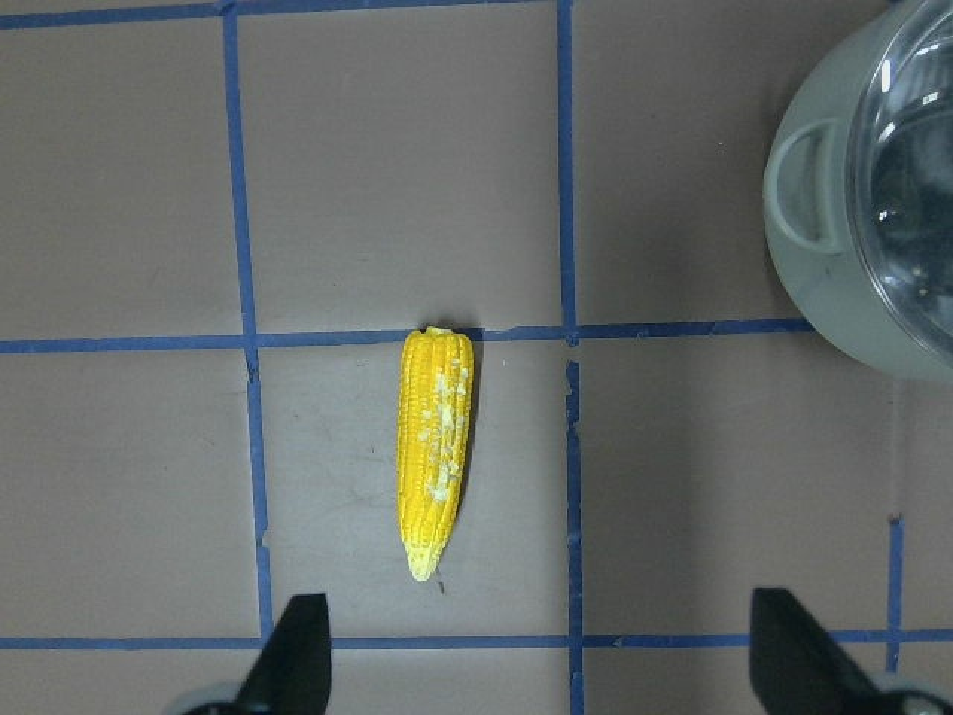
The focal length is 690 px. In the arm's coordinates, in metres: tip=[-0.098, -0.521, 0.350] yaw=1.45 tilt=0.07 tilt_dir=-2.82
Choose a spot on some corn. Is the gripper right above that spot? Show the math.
Corn: at (438, 356)
Spot straight below the gripper: (515, 411)
Gap right in the picture ≈ -0.052 m
Gap up in the picture ≈ 0.044 m
Picture right, in the arm's axes = (cos(yaw), sin(yaw)) = (cos(1.45), sin(1.45)) = (0.121, 0.993)
Picture up, in the arm's axes = (-sin(yaw), cos(yaw)) = (-0.993, 0.121)
Move = gap right × picture right + gap up × picture up = -0.052 × (0.121, 0.993) + 0.044 × (-0.993, 0.121) = (-0.050, -0.046) m
New position = tip + move = (-0.098, -0.521) + (-0.050, -0.046) = (-0.148, -0.567) m
Distance to move = √((-0.050)² + (-0.046)²) = 0.068 m
Lined up (within 0.02 m)? 0.068 ≥ 0.02, so no
